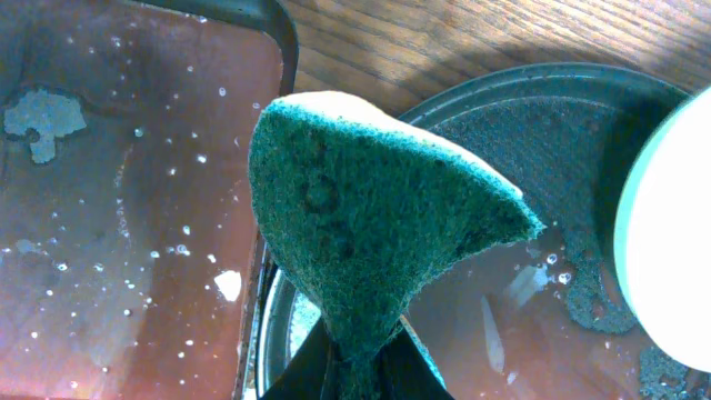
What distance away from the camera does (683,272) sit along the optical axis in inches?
9.55

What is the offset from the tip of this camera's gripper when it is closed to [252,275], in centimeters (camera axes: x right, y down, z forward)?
(-6.2, 1.0, 11.9)

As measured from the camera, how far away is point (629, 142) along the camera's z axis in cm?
23.3

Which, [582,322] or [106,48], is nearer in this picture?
[106,48]

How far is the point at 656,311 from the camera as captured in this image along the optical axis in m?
0.246

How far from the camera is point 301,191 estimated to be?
0.245 ft

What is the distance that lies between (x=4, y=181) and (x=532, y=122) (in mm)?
297

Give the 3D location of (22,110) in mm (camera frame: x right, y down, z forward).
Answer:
(-172, -46, 183)

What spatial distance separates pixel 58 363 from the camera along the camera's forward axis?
207mm

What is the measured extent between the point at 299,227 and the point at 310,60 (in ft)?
0.493

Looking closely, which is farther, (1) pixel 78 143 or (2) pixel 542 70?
(2) pixel 542 70

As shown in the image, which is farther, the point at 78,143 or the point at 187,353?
the point at 187,353

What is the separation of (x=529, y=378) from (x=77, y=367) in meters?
0.292

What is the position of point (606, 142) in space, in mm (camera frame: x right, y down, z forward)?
(160, -37, 231)

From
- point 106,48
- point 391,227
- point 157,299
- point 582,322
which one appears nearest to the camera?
point 391,227

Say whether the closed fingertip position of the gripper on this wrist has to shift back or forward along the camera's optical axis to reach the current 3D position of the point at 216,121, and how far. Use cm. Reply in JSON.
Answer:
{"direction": "forward", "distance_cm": 10.2}

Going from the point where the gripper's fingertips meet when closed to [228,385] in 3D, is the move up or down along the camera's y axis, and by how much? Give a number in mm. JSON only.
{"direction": "down", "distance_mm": 82}

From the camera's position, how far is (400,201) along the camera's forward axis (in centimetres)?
7.1

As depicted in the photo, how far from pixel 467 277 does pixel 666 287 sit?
0.140m

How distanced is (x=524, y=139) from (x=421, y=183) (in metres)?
0.180

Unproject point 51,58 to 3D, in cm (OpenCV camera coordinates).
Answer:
(-15.6, -7.2, 18.1)

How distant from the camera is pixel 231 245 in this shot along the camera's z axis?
21.0 cm

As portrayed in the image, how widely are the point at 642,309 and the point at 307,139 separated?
28.0 cm

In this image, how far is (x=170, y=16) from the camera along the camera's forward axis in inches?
7.31

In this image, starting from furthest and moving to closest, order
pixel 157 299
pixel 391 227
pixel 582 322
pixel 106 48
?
pixel 582 322 > pixel 157 299 > pixel 106 48 > pixel 391 227

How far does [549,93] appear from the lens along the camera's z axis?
21.8 centimetres

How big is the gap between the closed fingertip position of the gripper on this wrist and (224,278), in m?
0.141
